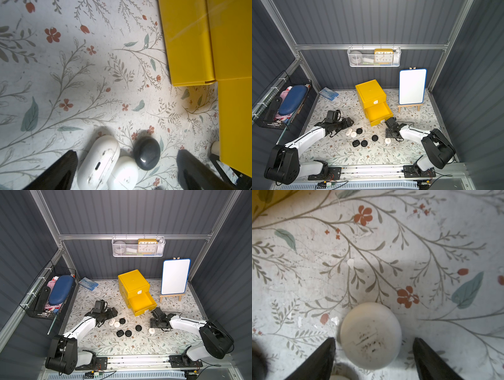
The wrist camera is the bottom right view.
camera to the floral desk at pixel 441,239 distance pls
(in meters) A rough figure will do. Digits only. 0.09
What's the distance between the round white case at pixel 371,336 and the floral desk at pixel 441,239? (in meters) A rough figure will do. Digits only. 0.09
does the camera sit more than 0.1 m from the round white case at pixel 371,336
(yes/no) no
